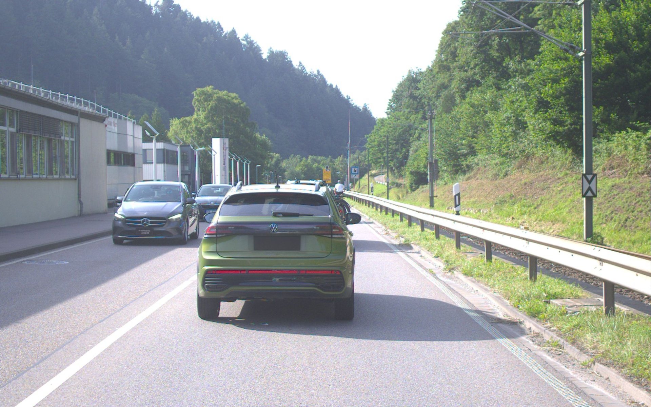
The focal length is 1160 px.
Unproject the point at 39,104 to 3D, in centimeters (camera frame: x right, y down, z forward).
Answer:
(-909, -301, 3716)

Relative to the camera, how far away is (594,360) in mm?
9808

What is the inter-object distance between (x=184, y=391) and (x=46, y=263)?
13.7m

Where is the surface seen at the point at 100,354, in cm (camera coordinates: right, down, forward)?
(-196, 136, 1024)

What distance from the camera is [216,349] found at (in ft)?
34.8

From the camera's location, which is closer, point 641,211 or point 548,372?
point 548,372

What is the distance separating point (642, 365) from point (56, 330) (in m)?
5.94

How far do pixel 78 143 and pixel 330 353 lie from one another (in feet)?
115

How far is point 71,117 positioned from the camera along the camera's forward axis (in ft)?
138

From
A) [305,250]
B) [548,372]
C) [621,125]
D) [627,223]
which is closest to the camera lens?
[548,372]

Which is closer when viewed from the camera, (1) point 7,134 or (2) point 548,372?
(2) point 548,372

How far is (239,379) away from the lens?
8.97 m

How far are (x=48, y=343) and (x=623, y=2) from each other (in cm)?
6116

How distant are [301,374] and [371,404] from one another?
1355 millimetres

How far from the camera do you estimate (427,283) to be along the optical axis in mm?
17804

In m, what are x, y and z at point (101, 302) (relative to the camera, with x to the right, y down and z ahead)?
(-2.81, 1.29, 14.67)

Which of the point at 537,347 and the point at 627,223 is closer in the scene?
the point at 537,347

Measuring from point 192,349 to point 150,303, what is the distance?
4173 mm

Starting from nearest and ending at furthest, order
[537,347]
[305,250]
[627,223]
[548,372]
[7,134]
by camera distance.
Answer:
[548,372], [537,347], [305,250], [7,134], [627,223]

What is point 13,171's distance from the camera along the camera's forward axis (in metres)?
35.0

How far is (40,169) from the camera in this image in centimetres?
3761

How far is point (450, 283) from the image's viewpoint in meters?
17.8

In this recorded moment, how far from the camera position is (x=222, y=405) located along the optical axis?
811cm
